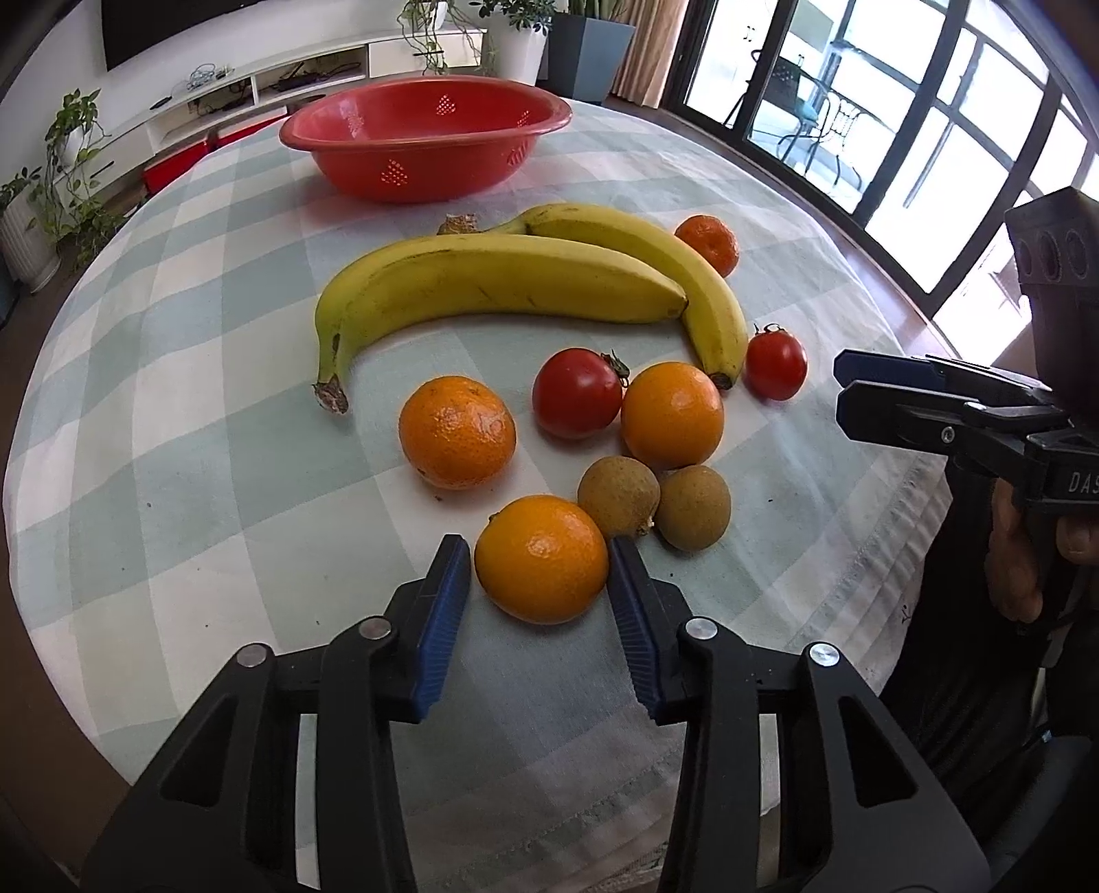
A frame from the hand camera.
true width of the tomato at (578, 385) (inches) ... 1.2
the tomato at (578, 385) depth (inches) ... 5.6
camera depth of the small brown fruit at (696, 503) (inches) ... 5.0
